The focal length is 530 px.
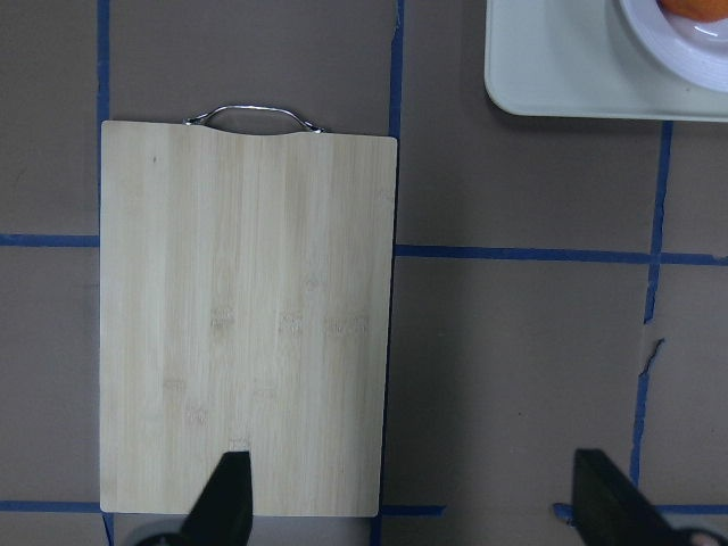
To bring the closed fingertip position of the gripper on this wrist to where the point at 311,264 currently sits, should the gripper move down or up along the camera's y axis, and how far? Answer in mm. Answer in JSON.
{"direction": "up", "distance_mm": 65}

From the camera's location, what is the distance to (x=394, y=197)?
0.445 m

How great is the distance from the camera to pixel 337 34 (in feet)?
1.429

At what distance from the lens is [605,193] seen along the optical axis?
46.0cm

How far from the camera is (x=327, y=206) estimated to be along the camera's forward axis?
1.452 ft

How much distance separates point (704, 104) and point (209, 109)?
424 millimetres

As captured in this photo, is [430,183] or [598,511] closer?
[598,511]

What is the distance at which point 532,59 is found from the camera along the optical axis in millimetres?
443

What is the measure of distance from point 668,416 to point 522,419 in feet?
0.447

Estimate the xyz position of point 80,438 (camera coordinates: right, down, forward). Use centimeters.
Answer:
(-25.1, 14.5, 45.6)

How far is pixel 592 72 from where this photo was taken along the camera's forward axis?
44.7 cm

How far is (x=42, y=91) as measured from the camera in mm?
427

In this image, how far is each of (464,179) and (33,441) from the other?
437mm

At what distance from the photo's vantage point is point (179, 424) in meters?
0.452

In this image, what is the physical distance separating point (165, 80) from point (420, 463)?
396 millimetres

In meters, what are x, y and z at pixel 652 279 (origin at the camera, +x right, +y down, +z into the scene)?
(0.252, 0.006, 0.468)

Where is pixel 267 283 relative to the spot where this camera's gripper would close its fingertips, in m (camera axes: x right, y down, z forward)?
(-0.097, -0.049, 0.285)

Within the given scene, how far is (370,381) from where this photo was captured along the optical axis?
46.0 centimetres

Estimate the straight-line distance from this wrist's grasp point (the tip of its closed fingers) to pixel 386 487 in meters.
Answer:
0.344

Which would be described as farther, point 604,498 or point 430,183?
point 430,183

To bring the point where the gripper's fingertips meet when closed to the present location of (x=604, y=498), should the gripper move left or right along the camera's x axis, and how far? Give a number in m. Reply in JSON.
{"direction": "right", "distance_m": 0.045}

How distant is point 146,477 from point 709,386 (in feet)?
1.677

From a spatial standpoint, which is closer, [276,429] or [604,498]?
[604,498]

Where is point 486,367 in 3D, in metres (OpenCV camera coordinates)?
(0.105, 0.086, 0.470)

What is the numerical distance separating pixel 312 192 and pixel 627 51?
0.294 m
